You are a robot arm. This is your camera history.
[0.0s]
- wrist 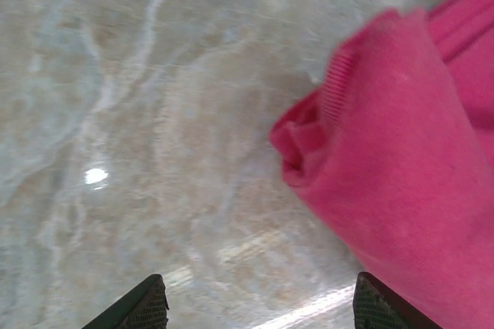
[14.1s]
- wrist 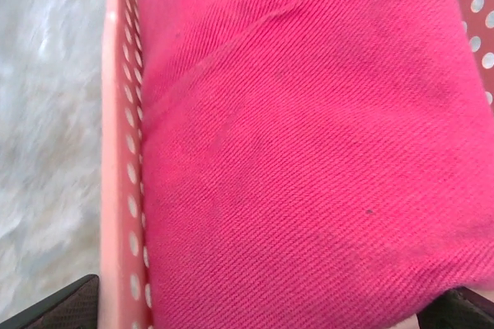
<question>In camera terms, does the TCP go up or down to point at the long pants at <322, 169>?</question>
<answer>Up</answer>
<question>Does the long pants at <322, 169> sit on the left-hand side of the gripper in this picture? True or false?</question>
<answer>False</answer>
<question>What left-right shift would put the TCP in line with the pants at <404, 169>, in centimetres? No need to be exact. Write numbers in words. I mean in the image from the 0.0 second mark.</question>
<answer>Right: five centimetres</answer>
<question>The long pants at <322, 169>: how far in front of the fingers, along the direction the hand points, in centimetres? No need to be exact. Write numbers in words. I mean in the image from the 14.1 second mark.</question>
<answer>One centimetre</answer>
